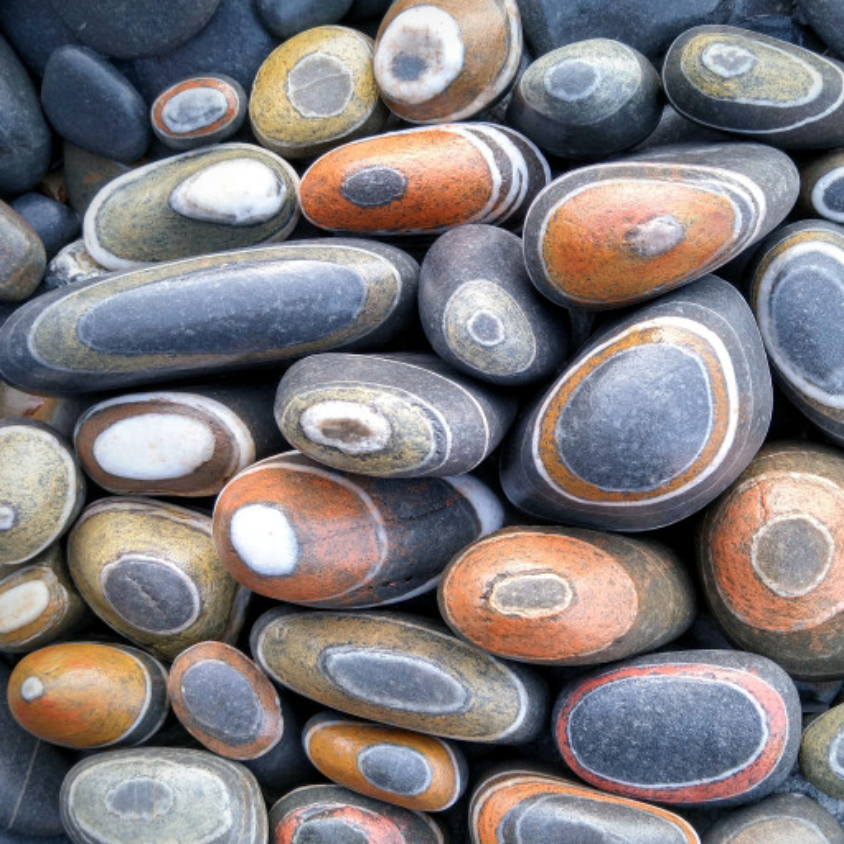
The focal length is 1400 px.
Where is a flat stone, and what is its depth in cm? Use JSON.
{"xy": [399, 675], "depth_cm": 40.0}
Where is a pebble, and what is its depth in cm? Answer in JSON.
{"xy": [208, 315], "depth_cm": 39.6}
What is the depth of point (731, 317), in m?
0.387
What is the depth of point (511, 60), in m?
0.445
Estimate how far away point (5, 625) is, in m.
0.435
